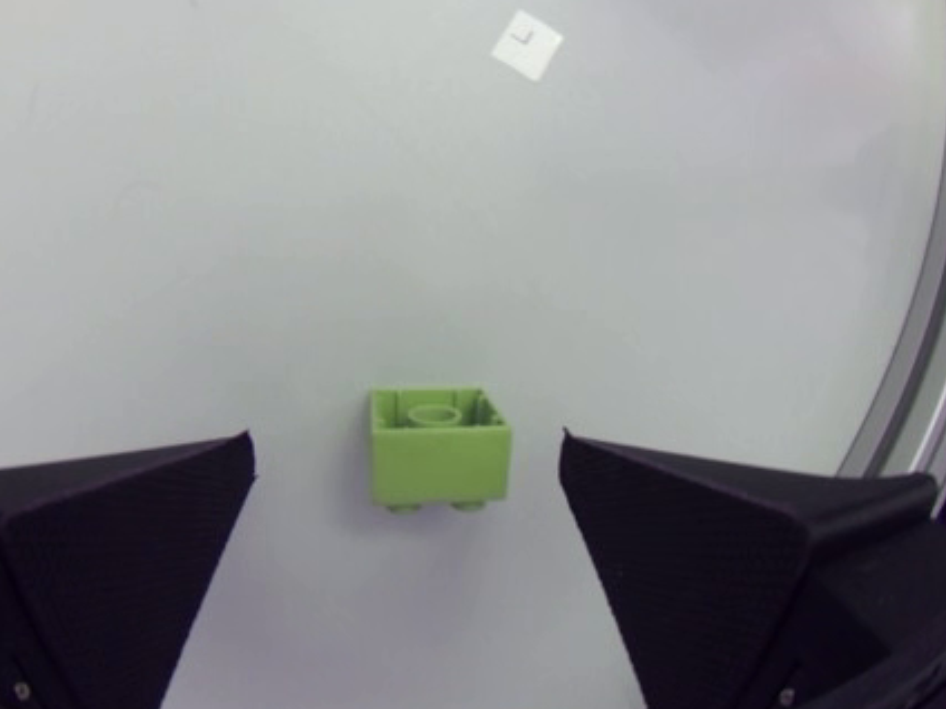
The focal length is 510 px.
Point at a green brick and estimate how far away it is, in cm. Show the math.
Position in the image: (438, 444)
Endpoints: (369, 448), (509, 448)
Size in the image = 509 - 369 = 140 px
Actual size ≈ 3.1 cm
Depth = focal length × actual size / size in the image = 510 × 3.1 / 140 = 11.3 cm
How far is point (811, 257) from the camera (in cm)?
14.2
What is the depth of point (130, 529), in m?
0.058
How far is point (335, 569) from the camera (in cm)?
14.8
